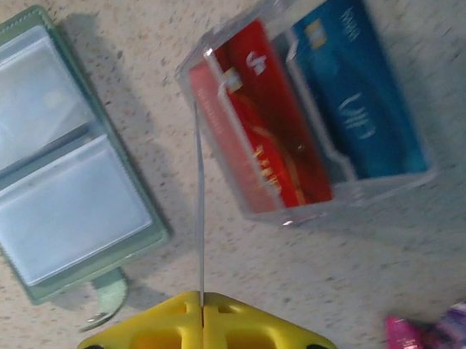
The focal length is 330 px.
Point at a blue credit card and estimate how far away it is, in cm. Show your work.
Pixel: (345, 68)
Edge pixels: (320, 6), (390, 176)
Size in the image = √((390 − 320)² + (176 − 6)²) = 184 px
Physical size ≈ 8.3 cm
Depth = focal length × physical size ÷ size in the image = 330 × 8.3 ÷ 184 = 14.9 cm
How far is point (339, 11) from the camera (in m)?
0.138
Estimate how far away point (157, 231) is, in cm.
20.7
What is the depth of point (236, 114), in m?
0.169
